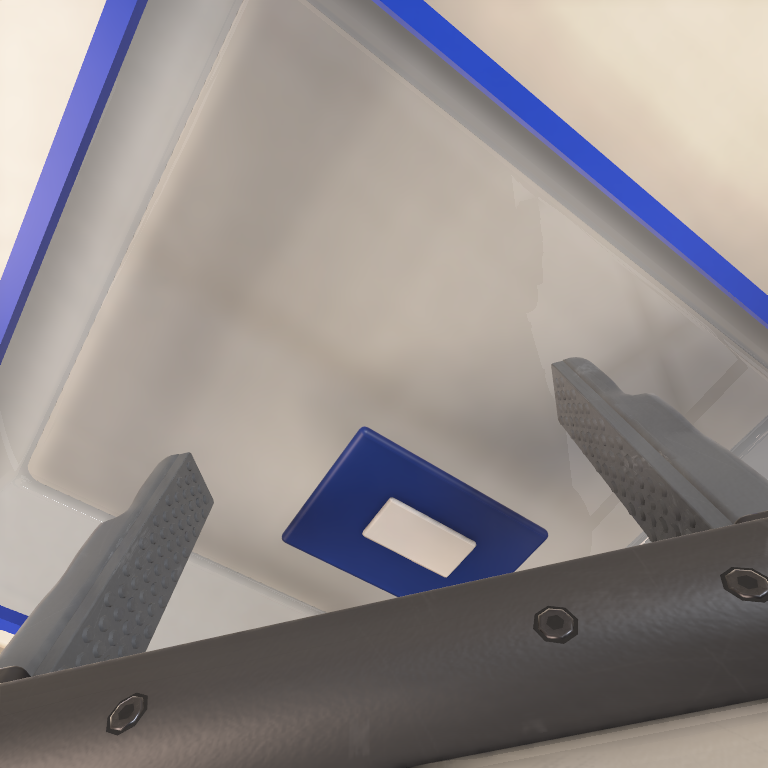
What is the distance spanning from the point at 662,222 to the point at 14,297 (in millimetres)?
160

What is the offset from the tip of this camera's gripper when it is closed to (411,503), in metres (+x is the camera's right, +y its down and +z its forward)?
(0.011, 0.019, -0.006)

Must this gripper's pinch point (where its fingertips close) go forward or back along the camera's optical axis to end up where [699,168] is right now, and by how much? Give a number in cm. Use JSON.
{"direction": "forward", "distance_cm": 2.0}

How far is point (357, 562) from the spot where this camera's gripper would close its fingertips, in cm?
4.0

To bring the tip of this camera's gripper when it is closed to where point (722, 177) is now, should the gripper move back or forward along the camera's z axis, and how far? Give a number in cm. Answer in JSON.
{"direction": "forward", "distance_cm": 2.2}

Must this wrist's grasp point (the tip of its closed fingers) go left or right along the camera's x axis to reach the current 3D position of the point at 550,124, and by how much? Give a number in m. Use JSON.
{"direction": "right", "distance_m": 0.040}

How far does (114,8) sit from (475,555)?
0.163 m

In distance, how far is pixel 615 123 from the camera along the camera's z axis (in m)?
0.166

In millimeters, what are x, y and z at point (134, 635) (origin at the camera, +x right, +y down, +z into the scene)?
(-54, 54, 107)

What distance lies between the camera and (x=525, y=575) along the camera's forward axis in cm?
6.1

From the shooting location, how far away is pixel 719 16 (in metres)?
0.155

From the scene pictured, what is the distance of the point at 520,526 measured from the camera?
0.150 metres

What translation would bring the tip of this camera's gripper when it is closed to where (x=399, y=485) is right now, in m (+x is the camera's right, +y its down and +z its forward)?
(0.007, 0.014, -0.009)

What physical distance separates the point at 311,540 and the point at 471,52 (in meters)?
0.133

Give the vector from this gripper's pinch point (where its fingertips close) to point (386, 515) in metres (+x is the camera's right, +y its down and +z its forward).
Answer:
(0.004, 0.023, -0.007)

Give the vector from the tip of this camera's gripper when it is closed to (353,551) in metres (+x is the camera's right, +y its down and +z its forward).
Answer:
(-0.006, 0.036, 0.000)

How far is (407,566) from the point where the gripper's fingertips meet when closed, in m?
0.043

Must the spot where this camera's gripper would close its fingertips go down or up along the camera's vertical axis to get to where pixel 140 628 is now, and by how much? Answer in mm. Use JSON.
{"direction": "down", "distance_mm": 38}

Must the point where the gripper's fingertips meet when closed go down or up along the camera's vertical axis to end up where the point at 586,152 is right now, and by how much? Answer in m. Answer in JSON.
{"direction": "up", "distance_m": 0.069}

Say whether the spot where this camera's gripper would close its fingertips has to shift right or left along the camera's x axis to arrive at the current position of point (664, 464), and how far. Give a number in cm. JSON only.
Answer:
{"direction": "right", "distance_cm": 5.6}
